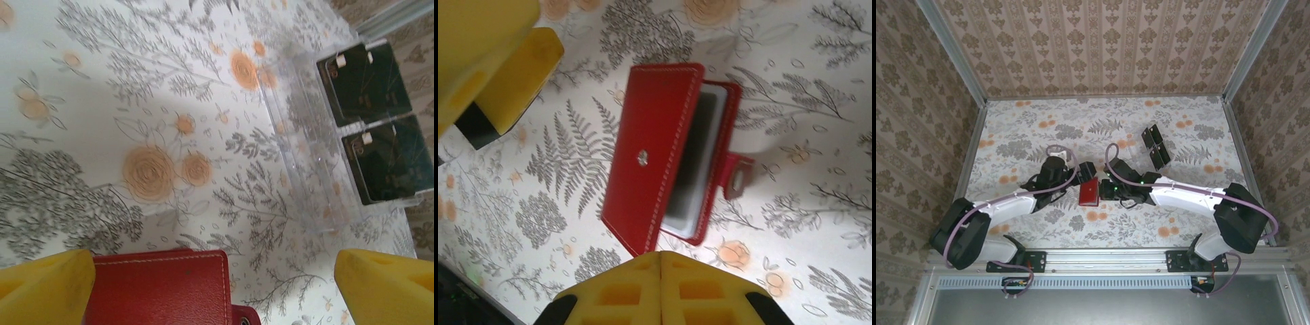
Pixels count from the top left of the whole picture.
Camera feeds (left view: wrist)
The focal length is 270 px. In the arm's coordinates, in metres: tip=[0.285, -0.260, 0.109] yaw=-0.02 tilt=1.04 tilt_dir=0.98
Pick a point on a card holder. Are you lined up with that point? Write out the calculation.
Card holder: pixel (159, 288)
Going straight down, the gripper lands at: (139, 260)
Gap right in the image ≈ 0.010 m
Gap up in the image ≈ -0.014 m
Image right, in the arm's axes = (cos(yaw), sin(yaw)) = (cos(-0.02), sin(-0.02)) = (1.000, -0.020)
Image up, in the arm's axes = (-sin(yaw), cos(yaw)) = (0.020, 1.000)
Move = gap right × image right + gap up × image up = 0.010 × (1.000, -0.020) + (-0.014) × (0.020, 1.000) = (0.010, -0.014) m
New position = tip + move = (0.285, -0.260) + (0.010, -0.014) = (0.295, -0.274) m
Distance to move = √(0.010² + (-0.014)²) = 0.017 m
Lined up (within 0.02 m)? 0.017 < 0.02, so yes
